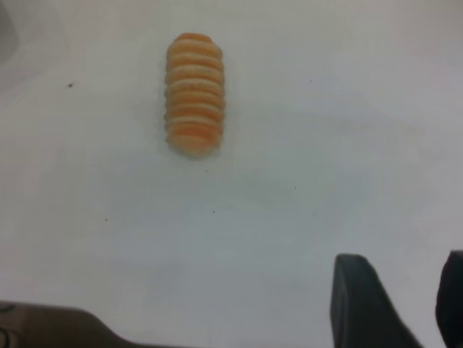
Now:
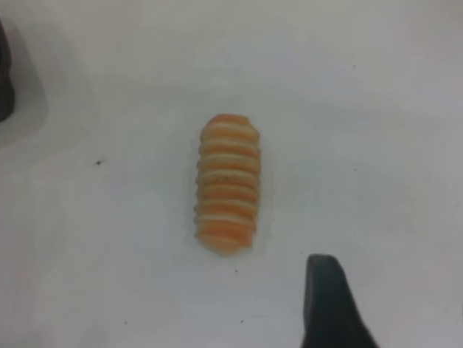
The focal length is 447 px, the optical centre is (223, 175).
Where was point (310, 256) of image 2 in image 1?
[272, 155]
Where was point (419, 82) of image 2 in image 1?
[366, 4]
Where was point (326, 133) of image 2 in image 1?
[283, 51]
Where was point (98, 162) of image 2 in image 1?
[69, 85]
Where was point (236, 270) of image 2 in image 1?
[206, 171]
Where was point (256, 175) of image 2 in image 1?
[220, 85]
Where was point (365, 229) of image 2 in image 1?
[321, 130]
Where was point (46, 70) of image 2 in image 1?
[14, 5]
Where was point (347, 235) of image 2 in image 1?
[305, 136]
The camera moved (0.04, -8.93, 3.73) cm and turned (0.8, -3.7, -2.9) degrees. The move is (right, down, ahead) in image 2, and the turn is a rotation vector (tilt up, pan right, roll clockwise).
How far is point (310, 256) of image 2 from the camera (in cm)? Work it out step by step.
In image 1: (272, 155)
Lens distortion: small
With the camera's turn undone = (272, 155) rotated by (-0.8, 3.7, 2.9) degrees = (302, 164)
Parallax in y = 164 - 256 = -92 px
Pixels from centre = 164 - 175 = -11 px
Depth = (focal length * move down - pixels from centre * move ahead) / parallax = (447 * (-8.93) - (-11) * 3.73) / (-92) = (-3991.71 - (-41.03)) / (-92) = -3950.68 / (-92) = 42.9 cm
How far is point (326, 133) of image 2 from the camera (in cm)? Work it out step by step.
In image 1: (283, 51)
Lens distortion: small
With the camera's turn undone = (283, 51) rotated by (-0.8, 3.7, 2.9) degrees = (319, 60)
Parallax in y = 60 - 133 = -73 px
Pixels from centre = 60 - 175 = -115 px
Depth = (focal length * move down - pixels from centre * move ahead) / parallax = (447 * (-8.93) - (-115) * 3.73) / (-73) = (-3991.71 - (-428.95)) / (-73) = -3562.76 / (-73) = 48.8 cm
